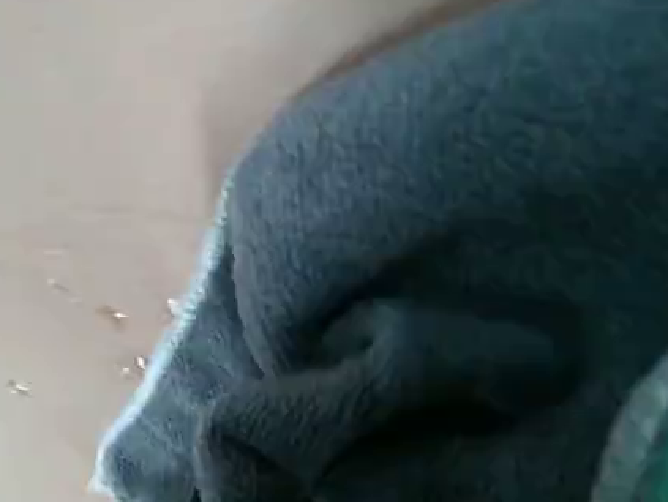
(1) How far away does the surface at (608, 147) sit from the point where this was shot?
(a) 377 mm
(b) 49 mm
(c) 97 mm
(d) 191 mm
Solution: c
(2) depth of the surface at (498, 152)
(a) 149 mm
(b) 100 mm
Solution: b
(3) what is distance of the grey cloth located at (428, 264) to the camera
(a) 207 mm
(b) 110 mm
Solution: b
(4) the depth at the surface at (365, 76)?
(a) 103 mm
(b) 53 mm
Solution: a
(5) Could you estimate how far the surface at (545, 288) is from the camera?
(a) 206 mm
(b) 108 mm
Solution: b
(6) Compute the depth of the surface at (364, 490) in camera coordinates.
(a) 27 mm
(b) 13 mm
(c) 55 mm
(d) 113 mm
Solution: d
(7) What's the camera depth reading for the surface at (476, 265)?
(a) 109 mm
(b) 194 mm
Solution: a
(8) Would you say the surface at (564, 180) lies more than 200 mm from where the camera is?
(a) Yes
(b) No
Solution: b
